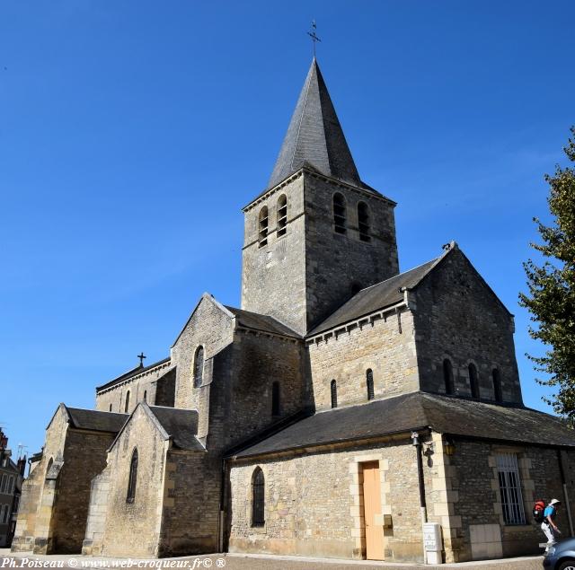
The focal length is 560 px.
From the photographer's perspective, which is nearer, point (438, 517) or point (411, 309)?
point (438, 517)

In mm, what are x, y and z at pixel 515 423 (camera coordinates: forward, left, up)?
(17672, -7206, -4378)

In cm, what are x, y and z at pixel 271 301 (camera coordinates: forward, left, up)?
(2728, 77, -79)

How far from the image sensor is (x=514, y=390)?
21531 millimetres

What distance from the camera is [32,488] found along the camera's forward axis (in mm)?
25438

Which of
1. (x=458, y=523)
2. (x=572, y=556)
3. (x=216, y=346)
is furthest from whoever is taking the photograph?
(x=216, y=346)

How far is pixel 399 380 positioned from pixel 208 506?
8104 mm

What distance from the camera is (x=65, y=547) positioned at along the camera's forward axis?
2306 centimetres

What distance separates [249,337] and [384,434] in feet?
29.6

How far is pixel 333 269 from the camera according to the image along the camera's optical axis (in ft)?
87.3

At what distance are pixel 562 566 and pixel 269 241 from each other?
69.4 ft

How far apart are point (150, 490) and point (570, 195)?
16314 mm

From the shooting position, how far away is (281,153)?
31.9 m

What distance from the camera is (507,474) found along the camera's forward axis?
50.0ft

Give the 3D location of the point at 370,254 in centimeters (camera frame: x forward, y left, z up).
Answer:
(2828, -421, 155)

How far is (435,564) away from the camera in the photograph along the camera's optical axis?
42.6ft

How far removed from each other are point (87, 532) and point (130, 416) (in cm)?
467

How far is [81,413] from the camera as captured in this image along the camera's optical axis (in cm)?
2561

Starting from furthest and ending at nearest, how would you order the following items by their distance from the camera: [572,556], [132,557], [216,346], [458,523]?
[216,346] > [132,557] > [458,523] > [572,556]

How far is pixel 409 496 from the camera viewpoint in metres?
14.3

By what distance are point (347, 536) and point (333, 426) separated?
143 inches

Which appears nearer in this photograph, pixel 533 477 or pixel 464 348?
pixel 533 477

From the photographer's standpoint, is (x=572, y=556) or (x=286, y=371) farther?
(x=286, y=371)
